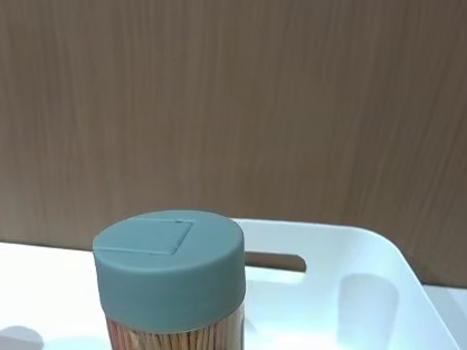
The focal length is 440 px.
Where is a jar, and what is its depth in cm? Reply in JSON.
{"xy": [169, 265], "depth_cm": 11.2}
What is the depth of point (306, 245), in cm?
35.8
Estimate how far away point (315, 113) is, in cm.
39.1
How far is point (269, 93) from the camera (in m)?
0.39
